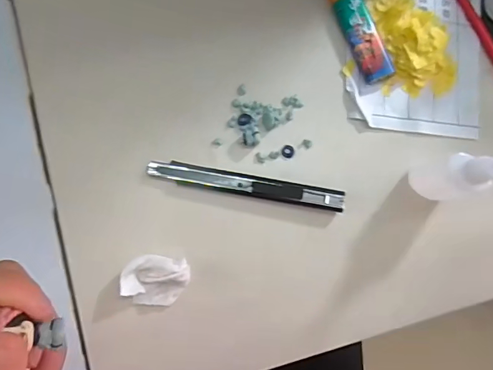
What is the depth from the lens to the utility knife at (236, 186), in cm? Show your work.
Opposite edges: (146, 166), (344, 202)
True size across the view ~ 13.7 cm
Apparent size = sqrt((344 - 146)**2 + (202 - 166)**2) = 201 px
Focal length ~ 420 px
Distance = focal length * true size / apparent size = 420 * 13.7 / 201 = 28.6 cm
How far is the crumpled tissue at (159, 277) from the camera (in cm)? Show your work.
Opposite edges: (119, 279), (190, 279)
True size across the view ~ 4.5 cm
Apparent size = 190 - 119 = 71 px
Distance = focal length * true size / apparent size = 420 * 4.5 / 71 = 26.6 cm
